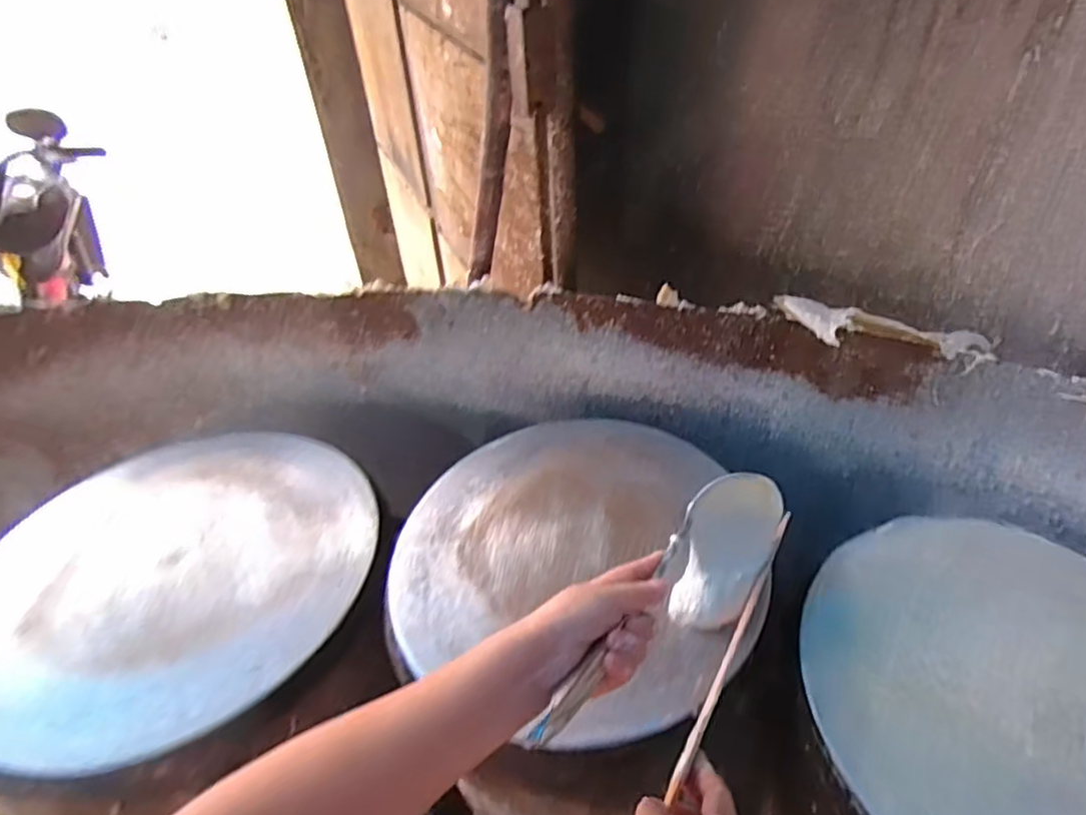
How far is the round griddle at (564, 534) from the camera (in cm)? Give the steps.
Edge pixels: (386, 620), (733, 620)
Actual size ≈ 35.6 cm
Size in the image = 733 - 386 = 347 px
Focal length ≈ 650 px
Depth = focal length × actual size / size in the image = 650 × 35.6 / 347 = 66.7 cm
